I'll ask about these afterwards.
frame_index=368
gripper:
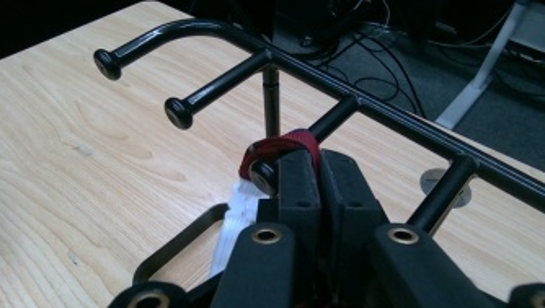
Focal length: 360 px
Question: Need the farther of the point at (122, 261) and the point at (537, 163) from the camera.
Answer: the point at (537, 163)

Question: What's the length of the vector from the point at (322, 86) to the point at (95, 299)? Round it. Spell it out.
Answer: twenty-four centimetres

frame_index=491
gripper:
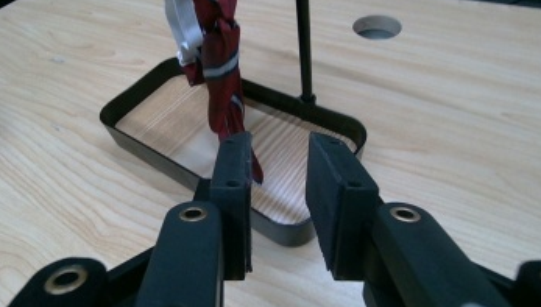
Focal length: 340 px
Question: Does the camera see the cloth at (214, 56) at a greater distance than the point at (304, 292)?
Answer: no

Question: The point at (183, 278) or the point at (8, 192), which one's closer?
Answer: the point at (183, 278)

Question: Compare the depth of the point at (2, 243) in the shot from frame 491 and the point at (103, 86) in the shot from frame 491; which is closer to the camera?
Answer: the point at (2, 243) in the shot from frame 491

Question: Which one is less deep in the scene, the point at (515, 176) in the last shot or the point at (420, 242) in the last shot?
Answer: the point at (420, 242) in the last shot

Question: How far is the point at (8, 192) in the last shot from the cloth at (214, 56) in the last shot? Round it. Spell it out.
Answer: twenty-two centimetres

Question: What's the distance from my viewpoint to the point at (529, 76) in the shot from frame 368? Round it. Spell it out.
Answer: one hundred fifty-eight centimetres

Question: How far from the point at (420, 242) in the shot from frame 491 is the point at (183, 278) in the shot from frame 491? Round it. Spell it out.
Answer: four centimetres

